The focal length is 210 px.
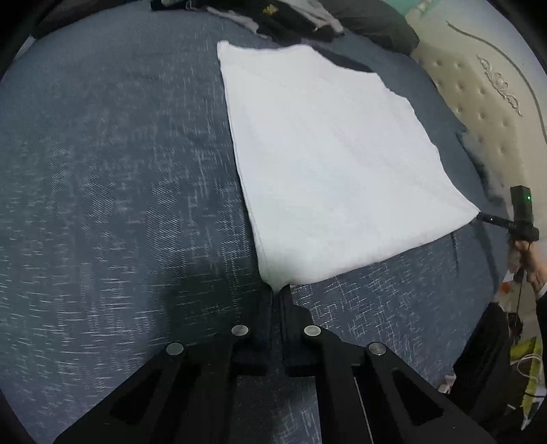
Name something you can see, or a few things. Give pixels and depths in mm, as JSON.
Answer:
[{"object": "white cloth", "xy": [325, 153], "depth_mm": 200}, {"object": "bed", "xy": [102, 170], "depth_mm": 123}]

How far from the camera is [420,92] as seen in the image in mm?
541

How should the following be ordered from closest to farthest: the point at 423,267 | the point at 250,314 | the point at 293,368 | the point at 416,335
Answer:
the point at 293,368 < the point at 250,314 < the point at 416,335 < the point at 423,267

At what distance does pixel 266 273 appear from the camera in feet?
0.48

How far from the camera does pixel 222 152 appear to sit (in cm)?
16.7

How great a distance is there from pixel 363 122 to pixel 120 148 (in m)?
0.30

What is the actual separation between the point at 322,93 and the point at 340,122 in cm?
5.7

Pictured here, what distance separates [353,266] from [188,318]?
14.0 centimetres

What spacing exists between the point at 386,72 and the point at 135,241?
791 millimetres

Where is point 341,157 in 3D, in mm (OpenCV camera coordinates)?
(71, -81, 207)

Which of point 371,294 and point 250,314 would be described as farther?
point 371,294

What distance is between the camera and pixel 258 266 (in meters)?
0.15

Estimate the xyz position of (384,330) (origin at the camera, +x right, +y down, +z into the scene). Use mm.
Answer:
(109, 96, 172)

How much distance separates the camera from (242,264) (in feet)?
0.48

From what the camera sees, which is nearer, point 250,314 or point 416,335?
point 250,314

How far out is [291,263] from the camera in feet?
0.50

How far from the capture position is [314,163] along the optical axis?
190 mm

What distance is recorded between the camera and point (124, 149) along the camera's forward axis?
0.444 feet
